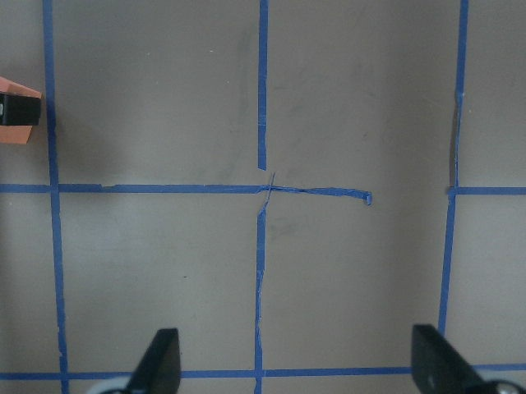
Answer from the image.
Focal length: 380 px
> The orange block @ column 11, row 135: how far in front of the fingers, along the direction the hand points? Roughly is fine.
10 in
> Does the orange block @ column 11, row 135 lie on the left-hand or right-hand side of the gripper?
left
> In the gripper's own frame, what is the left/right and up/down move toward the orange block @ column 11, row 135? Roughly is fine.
left 11 in / up 4 in
